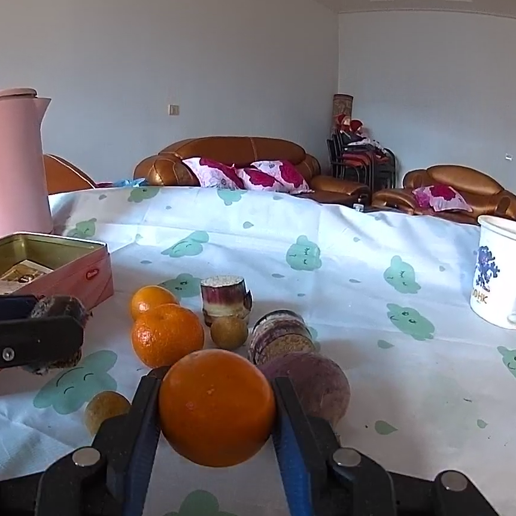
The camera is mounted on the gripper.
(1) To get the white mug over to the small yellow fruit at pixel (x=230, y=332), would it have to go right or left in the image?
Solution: left
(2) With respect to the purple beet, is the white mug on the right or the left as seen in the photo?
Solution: right
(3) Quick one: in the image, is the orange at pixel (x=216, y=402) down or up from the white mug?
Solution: down
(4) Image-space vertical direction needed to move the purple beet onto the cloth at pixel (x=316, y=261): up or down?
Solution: up
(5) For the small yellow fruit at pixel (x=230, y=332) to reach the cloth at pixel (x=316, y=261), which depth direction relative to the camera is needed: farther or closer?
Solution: farther
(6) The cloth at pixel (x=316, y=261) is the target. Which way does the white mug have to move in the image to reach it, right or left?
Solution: left
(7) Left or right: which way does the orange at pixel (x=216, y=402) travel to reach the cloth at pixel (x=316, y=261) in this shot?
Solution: right
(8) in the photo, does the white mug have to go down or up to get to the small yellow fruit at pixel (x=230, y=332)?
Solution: down
